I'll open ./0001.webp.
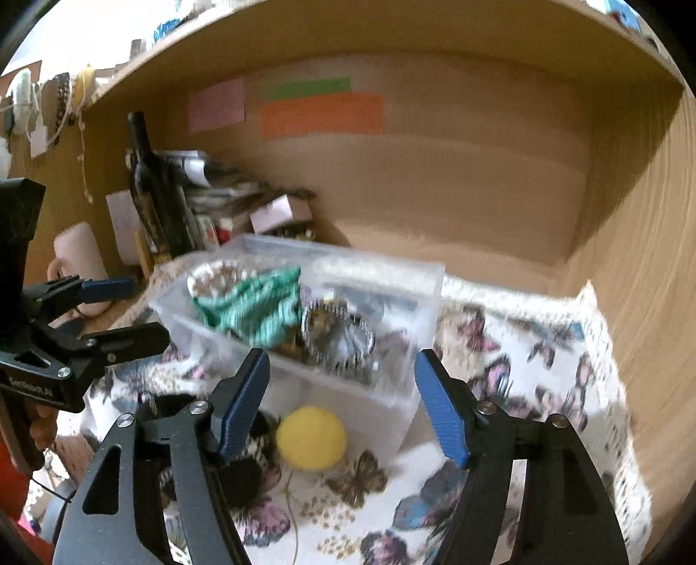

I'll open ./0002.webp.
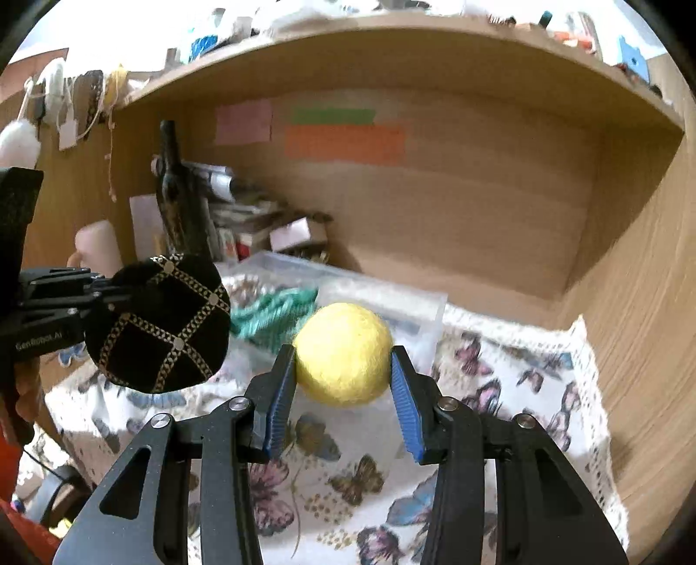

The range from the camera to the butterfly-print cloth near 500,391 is 24.0 cm.
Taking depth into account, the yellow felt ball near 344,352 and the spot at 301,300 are 17.0 cm apart.
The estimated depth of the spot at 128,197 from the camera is 36.9 cm.
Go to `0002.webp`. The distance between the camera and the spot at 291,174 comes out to 44.7 cm.
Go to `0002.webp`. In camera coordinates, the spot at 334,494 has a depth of 16.4 cm.
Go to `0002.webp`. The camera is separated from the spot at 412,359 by 30.2 cm.
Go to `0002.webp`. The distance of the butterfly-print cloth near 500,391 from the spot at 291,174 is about 46.2 cm.
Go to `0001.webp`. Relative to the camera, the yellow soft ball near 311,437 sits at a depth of 15.4 cm.
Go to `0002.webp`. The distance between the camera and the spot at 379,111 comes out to 34.3 cm.
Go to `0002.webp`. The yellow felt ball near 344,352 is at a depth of 10.7 cm.
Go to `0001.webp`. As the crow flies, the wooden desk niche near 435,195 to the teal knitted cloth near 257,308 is 29.2 cm.
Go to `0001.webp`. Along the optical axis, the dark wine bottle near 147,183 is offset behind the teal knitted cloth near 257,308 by 6.6 cm.
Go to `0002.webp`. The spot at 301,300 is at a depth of 27.1 cm.
